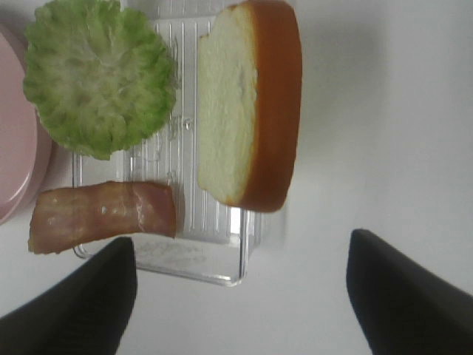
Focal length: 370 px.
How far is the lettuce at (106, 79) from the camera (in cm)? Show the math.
Real size ≈ 10.2 cm
Endpoints: (24, 79), (173, 79)
Size in the image = 173 − 24 = 149 px
Depth = focal length × real size / size in the image = 370 × 10.2 / 149 = 25.3 cm
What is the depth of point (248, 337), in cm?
29.9
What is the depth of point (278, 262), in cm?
28.4
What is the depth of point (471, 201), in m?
0.239
